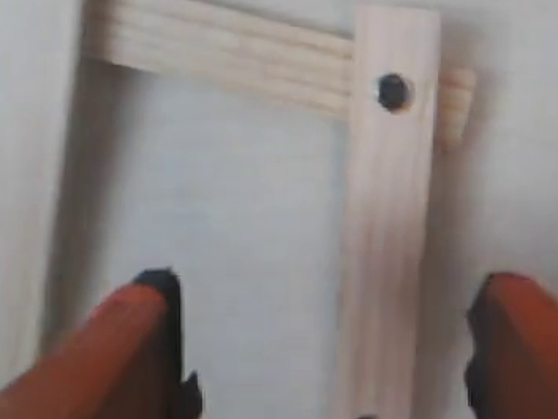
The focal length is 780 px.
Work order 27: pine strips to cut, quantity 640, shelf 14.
How far off is point (212, 403) from whoever took this picture? A rough figure will do. -> Looks like 0.18 metres.
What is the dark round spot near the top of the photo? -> A hole or dark fastener in the wood
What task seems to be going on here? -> The gripper seems to be lining up to pick up or move a piece of wood.
Distance of the holed stick at (388, 250) from the lens? A rough figure will do. -> Roughly 0.17 metres.
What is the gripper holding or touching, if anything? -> Nothing that can be seen
For this image, determine the depth of the plain stick at (26, 138). A rough figure will do. -> Roughly 0.17 metres from the viewpoint.
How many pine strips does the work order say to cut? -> The work order says to cut 640 pine strips.
